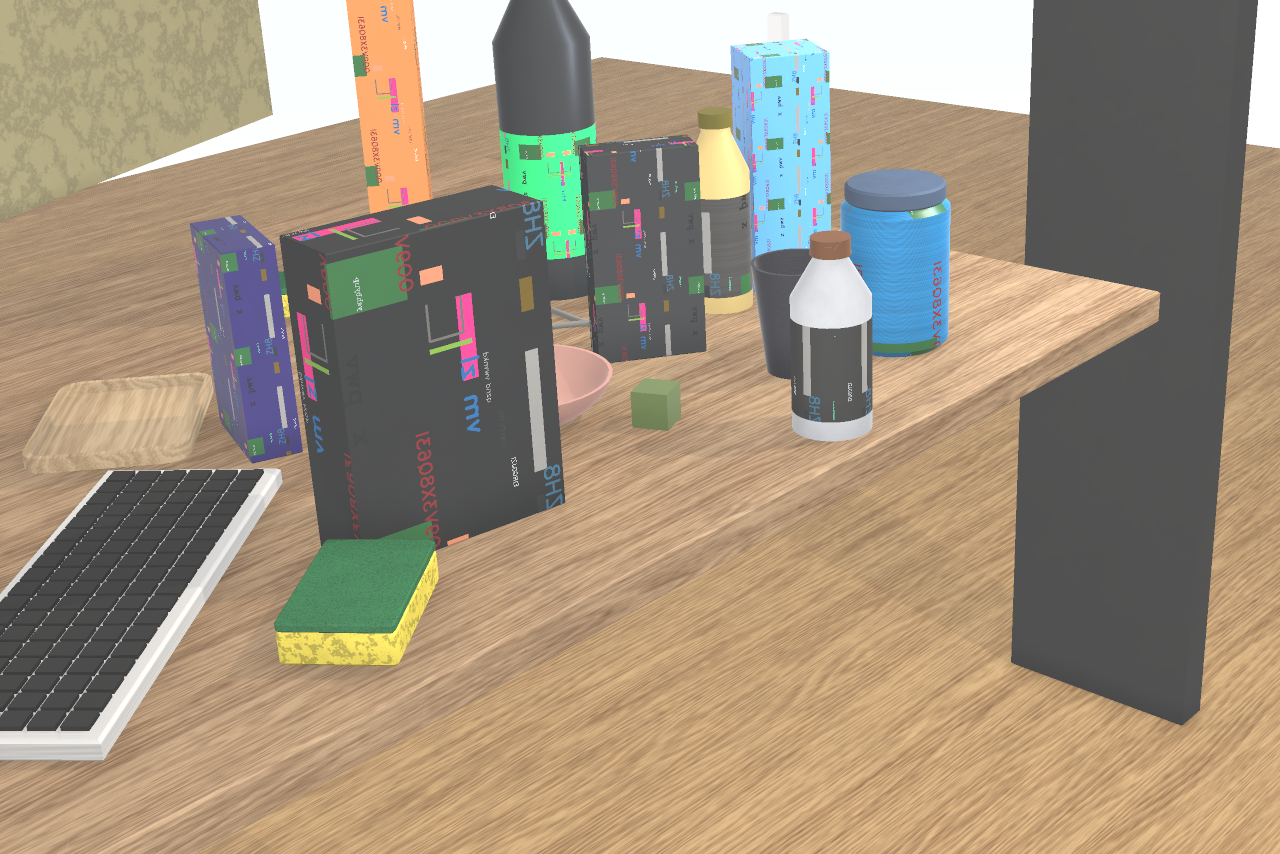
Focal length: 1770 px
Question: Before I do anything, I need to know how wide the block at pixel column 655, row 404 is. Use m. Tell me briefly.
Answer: Approximately 0.04 m.

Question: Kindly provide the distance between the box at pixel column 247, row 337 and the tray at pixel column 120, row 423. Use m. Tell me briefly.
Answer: They're about 0.18 m apart.

